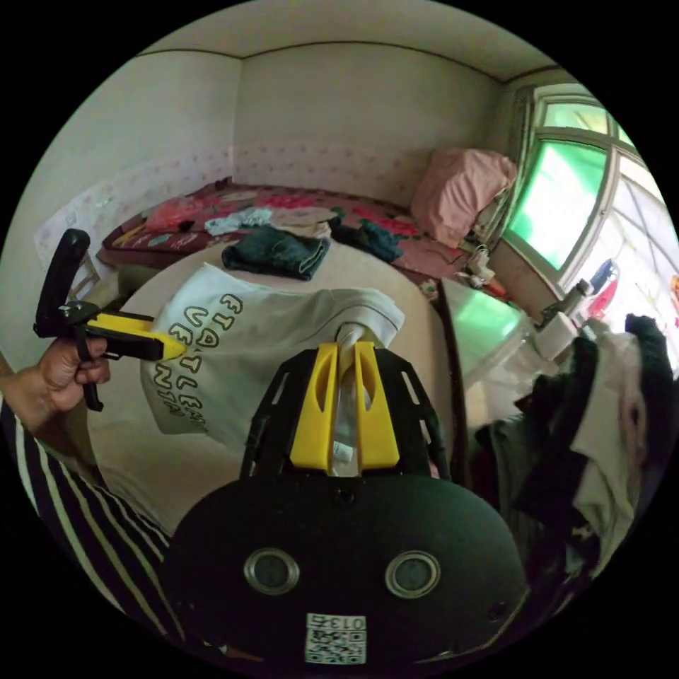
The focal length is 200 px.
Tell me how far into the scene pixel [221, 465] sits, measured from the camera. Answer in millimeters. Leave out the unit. 217
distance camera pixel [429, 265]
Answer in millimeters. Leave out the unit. 781
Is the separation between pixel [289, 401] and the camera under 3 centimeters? No.
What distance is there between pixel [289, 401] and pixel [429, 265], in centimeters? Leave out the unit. 89.4
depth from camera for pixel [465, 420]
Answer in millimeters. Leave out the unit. 271
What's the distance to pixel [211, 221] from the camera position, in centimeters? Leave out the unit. 76.4
